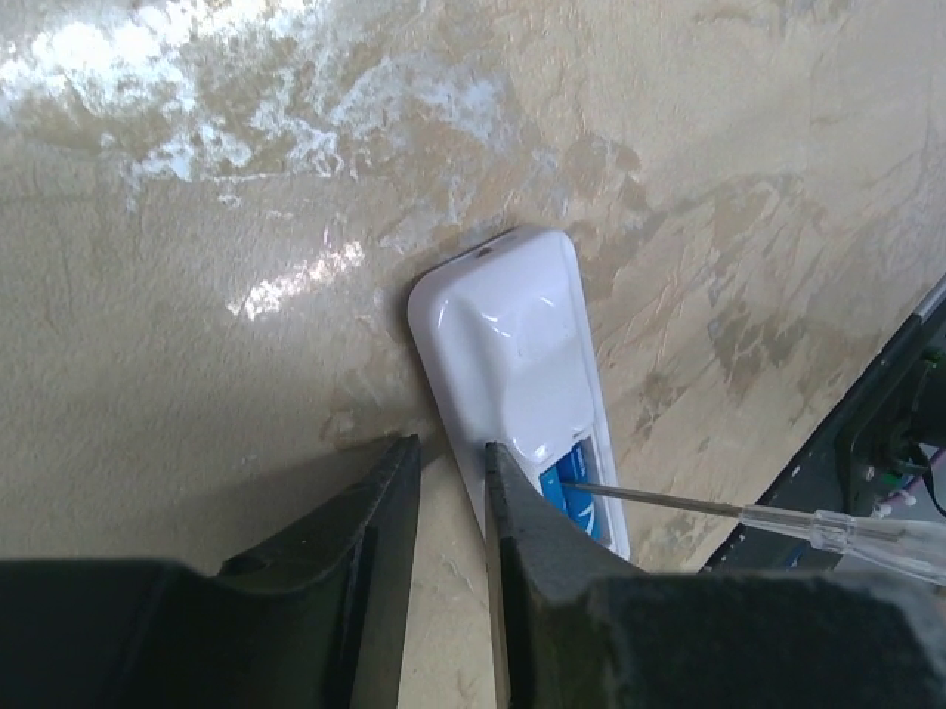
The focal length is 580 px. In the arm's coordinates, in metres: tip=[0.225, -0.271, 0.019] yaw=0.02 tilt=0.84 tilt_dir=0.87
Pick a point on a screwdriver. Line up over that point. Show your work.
Screwdriver: pixel (908, 547)
Where the gripper would land: (450, 454)
Error right in the image ≈ 0.047 m
Error up in the image ≈ -0.001 m
Image right, in the arm's axes = (cos(yaw), sin(yaw)) = (cos(0.02), sin(0.02)) = (1.000, 0.020)
Image up, in the arm's axes = (-sin(yaw), cos(yaw)) = (-0.020, 1.000)
Move = error right · image right + error up · image up = 0.047 · (1.000, 0.020) + (-0.001) · (-0.020, 1.000) = (0.047, 0.000) m
New position = tip + move = (0.225, -0.271) + (0.047, 0.000) = (0.272, -0.271) m
Distance to move = √(0.047² + 0.000²) = 0.047 m
Lined up before the move (within 0.02 m)? 0.047 ≥ 0.02, so no
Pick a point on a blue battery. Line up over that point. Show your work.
Blue battery: pixel (580, 502)
Where the gripper would land: (450, 454)
Error right in the image ≈ 0.043 m
Error up in the image ≈ -0.024 m
Image right, in the arm's axes = (cos(yaw), sin(yaw)) = (cos(0.02), sin(0.02)) = (1.000, 0.020)
Image up, in the arm's axes = (-sin(yaw), cos(yaw)) = (-0.020, 1.000)
Move = error right · image right + error up · image up = 0.043 · (1.000, 0.020) + (-0.024) · (-0.020, 1.000) = (0.043, -0.023) m
New position = tip + move = (0.225, -0.271) + (0.043, -0.023) = (0.268, -0.294) m
Distance to move = √(0.043² + (-0.023)²) = 0.049 m
Lined up before the move (within 0.02 m)? 0.049 ≥ 0.02, so no
